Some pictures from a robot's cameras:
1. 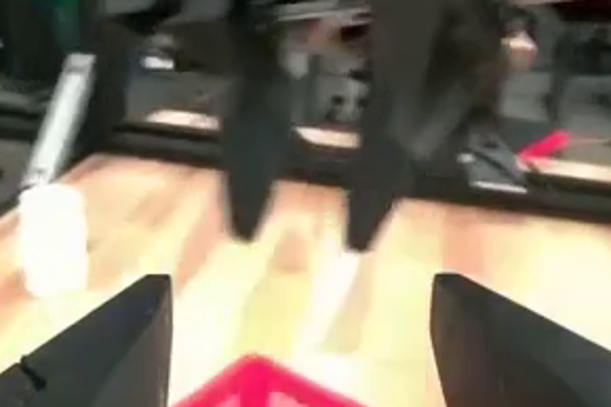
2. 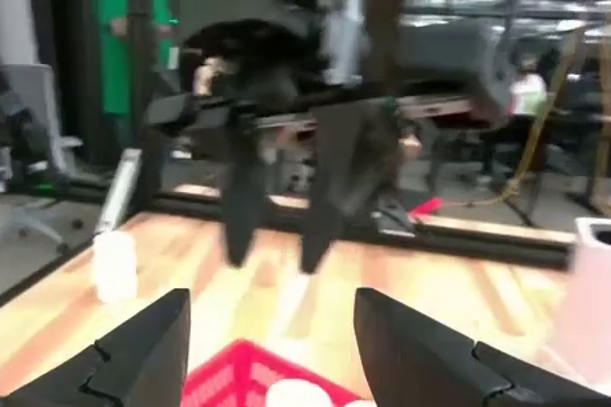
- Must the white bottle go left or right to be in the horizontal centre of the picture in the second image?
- right
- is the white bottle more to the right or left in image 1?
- left
